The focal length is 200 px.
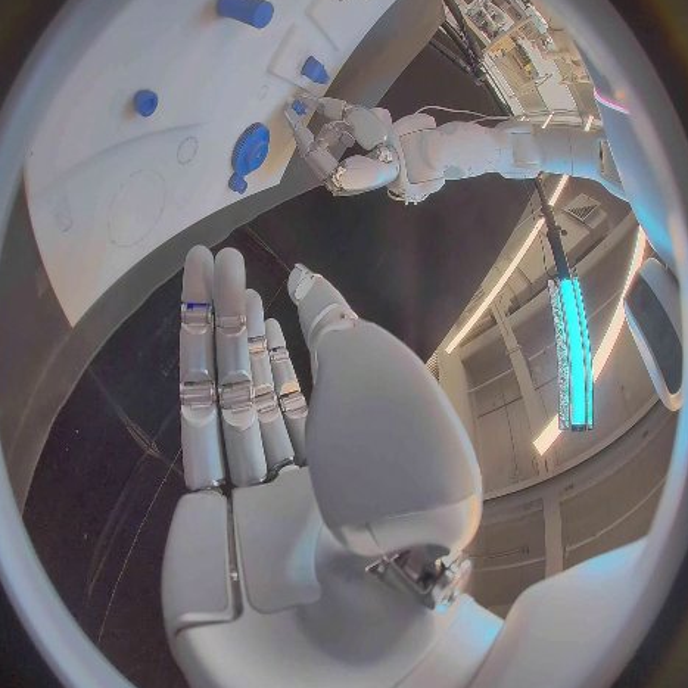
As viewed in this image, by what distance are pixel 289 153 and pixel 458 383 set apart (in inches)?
109.79

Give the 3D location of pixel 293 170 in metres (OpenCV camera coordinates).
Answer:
(-0.108, -0.311, 0.368)

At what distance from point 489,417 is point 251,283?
3034 mm

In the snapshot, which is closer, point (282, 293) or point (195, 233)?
point (195, 233)

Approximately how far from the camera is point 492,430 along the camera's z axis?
2.15m

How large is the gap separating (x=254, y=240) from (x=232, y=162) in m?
0.74

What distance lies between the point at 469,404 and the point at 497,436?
0.56 metres

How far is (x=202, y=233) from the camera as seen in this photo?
0.23 metres

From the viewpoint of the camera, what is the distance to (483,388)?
2.52 meters

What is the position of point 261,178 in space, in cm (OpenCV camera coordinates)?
(-14.0, -23.0, 27.9)

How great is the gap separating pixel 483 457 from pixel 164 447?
3.06 metres

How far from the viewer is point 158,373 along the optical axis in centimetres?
48.9

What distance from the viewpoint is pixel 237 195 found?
24.7 cm

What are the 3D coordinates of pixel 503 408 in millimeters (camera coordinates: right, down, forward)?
(2186, 701, 2164)

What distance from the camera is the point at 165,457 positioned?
443 millimetres

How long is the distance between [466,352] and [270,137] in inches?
133.25

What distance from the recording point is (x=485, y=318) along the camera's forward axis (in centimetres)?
265.5

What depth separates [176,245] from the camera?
0.18 meters

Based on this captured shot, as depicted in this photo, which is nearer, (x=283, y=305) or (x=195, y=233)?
(x=195, y=233)

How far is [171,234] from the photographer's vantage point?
6.42 inches
